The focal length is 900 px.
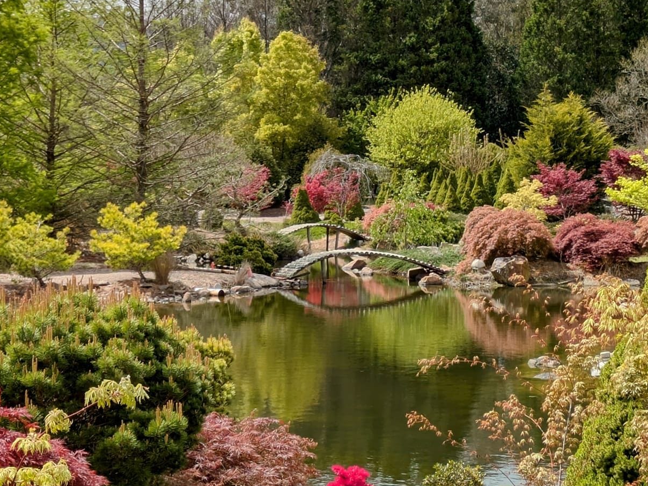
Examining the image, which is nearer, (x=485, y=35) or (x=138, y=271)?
(x=138, y=271)

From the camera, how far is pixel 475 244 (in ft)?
71.1

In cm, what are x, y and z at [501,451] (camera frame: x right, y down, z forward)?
(171, 202, 877)

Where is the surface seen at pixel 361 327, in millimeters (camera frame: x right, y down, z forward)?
(639, 1471, 15600)

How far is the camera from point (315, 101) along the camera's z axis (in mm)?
35267

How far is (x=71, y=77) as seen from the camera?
68.3ft

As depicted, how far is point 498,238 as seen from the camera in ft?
69.6

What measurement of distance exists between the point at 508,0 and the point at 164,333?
4275 cm

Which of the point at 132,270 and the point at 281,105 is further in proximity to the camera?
the point at 281,105

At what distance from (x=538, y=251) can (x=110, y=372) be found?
58.1ft

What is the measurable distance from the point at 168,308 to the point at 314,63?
2010cm

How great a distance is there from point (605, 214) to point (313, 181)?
878cm

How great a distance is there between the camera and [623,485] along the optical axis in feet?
17.1

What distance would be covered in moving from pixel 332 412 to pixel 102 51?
14440mm

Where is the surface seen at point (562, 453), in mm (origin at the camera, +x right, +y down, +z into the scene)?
(1612, 1429, 6172)

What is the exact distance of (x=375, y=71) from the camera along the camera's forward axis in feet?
124

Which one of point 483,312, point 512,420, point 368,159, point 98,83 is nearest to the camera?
point 512,420

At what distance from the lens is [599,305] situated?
5.60 metres

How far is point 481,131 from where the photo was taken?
33.4 metres

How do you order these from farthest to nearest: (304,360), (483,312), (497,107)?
(497,107) > (483,312) > (304,360)

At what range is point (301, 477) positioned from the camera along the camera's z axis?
6.64m

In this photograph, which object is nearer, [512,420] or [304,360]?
[512,420]

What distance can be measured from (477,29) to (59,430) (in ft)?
116
